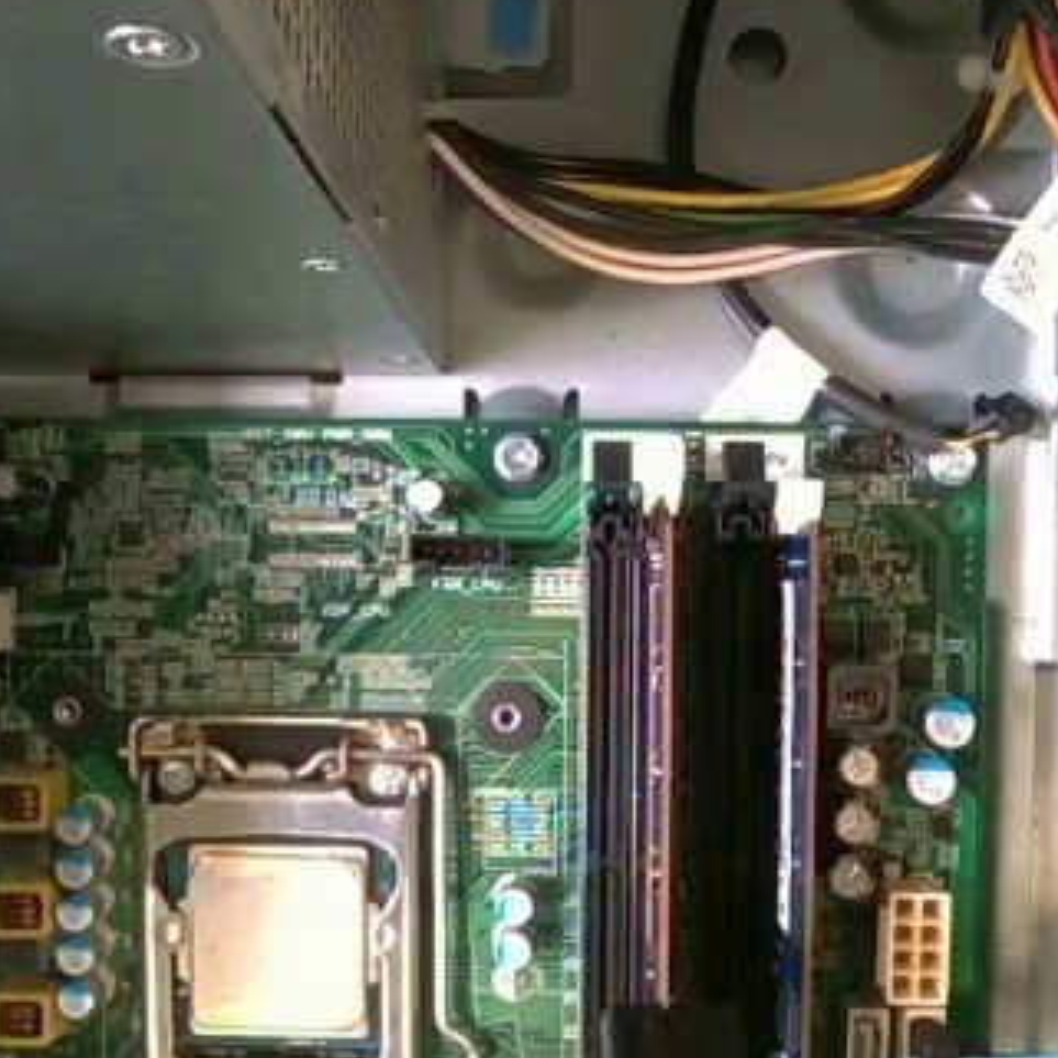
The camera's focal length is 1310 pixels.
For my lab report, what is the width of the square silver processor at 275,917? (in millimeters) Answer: I'd say 31 mm.
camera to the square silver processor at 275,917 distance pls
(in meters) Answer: Close to 0.217 m.
